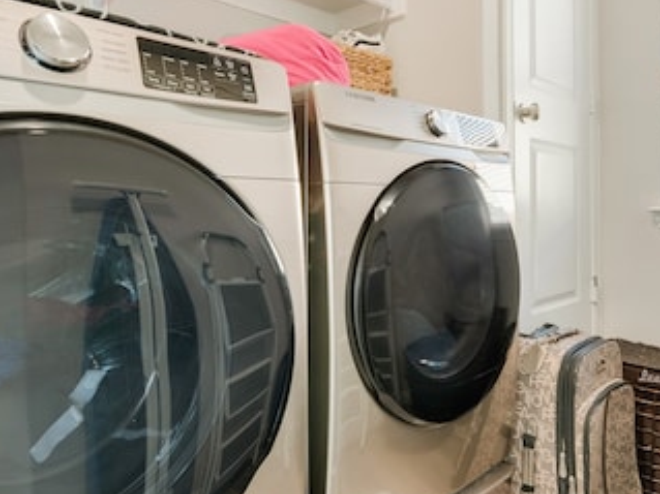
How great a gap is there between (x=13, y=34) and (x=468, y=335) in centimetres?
85

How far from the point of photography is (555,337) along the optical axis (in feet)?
4.48

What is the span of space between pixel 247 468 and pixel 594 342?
100 cm

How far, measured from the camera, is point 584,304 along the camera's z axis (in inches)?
71.6

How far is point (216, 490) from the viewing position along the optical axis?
0.70m

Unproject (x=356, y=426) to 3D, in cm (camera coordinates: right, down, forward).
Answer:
(5, 28, 85)

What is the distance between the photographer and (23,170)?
0.55 m

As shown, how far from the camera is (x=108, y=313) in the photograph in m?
0.61

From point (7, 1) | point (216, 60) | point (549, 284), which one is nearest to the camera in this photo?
point (7, 1)

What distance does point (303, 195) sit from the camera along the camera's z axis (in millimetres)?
840

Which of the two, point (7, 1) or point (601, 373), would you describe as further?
point (601, 373)

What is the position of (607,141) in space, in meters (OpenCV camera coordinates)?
(1.09, -0.41, 1.82)

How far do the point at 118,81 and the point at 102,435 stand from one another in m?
0.39

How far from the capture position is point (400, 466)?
3.04 feet

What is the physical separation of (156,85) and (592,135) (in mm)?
1712

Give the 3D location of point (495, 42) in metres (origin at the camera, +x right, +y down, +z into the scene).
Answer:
(0.49, -0.60, 1.39)

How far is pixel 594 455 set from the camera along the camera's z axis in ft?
3.94

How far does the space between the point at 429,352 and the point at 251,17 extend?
115cm

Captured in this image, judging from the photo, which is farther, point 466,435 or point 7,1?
point 466,435

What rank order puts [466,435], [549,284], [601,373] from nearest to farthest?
[466,435], [601,373], [549,284]

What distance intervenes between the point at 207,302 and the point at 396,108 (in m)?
0.47

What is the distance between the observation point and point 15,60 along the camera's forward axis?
1.84 ft

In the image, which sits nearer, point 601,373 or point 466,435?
point 466,435
